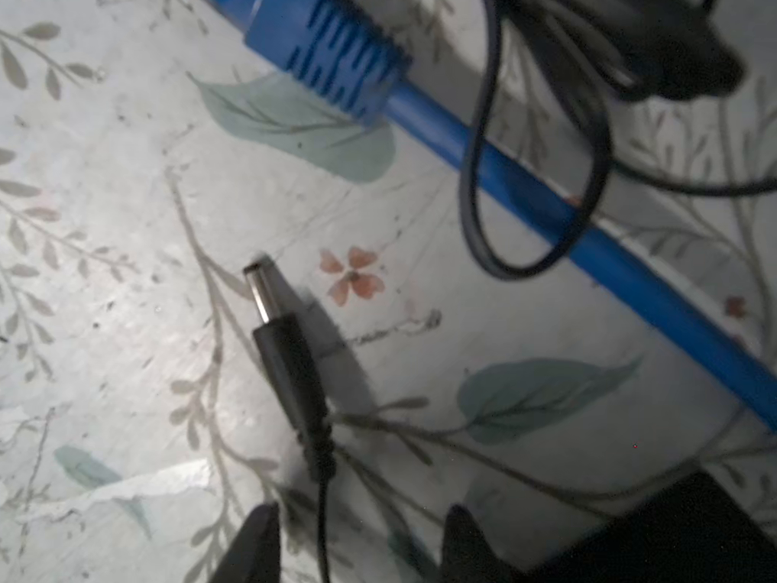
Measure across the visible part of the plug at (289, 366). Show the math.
Real size: about 3.9 cm
Edges: (249, 266), (334, 474)
Size in the image = sqrt((334 - 249)^2 + (474 - 266)^2) = 225 px
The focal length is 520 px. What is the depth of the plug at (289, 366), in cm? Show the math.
Distance from the camera = focal length * real size / size in the image = 520 * 3.9 / 225 = 9.0 cm
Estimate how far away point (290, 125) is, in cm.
8.6
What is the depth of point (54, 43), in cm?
8.6
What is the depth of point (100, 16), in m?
0.08
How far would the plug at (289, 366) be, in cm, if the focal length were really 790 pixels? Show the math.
Distance from the camera = focal length * real size / size in the image = 790 * 3.9 / 225 = 13.7 cm
